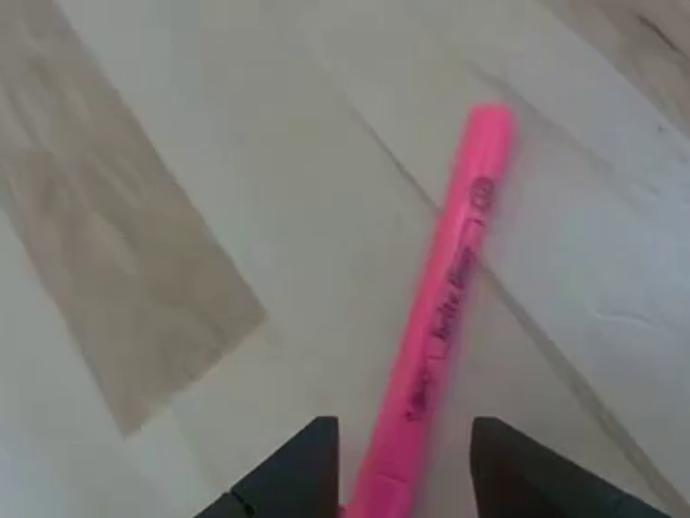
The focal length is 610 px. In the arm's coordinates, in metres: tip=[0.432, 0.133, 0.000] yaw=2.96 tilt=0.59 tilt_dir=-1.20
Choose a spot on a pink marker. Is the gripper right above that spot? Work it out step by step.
Pink marker: at (433, 332)
Going straight down, the gripper lands at: (418, 440)
Offset right in the picture ≈ 0.003 m
Offset up in the picture ≈ 0.021 m
Picture right, in the arm's axes = (cos(yaw), sin(yaw)) = (cos(2.96), sin(2.96)) = (-0.984, 0.181)
Picture up, in the arm's axes = (-sin(yaw), cos(yaw)) = (-0.181, -0.984)
Move = offset right × picture right + offset up × picture up = 0.003 × (-0.984, 0.181) + 0.021 × (-0.181, -0.984) = (-0.007, -0.020) m
New position = tip + move = (0.432, 0.133) + (-0.007, -0.020) = (0.425, 0.113) m
Length of the move = √((-0.007)² + (-0.020)²) = 0.021 m
Lined up (within 0.02 m)? 0.021 ≥ 0.02, so no
